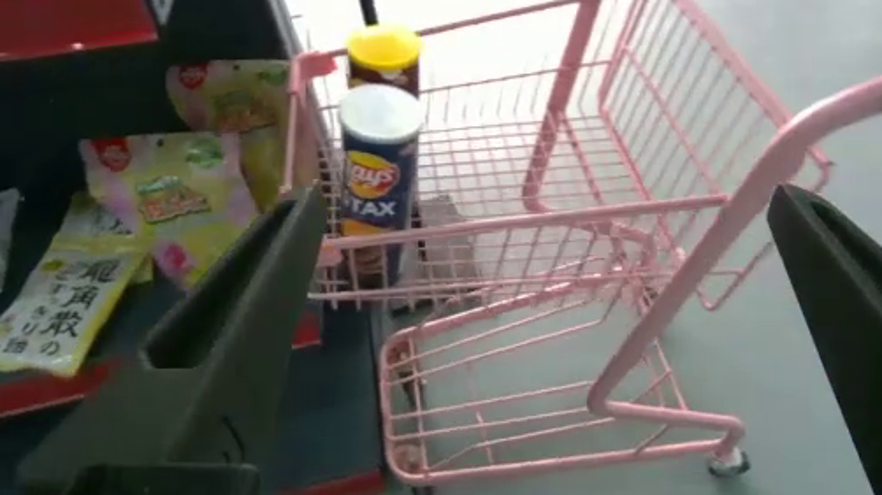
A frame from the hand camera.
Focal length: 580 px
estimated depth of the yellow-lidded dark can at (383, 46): 51.3 cm.
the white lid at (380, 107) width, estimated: 6.3 cm.
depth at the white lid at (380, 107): 45.1 cm.
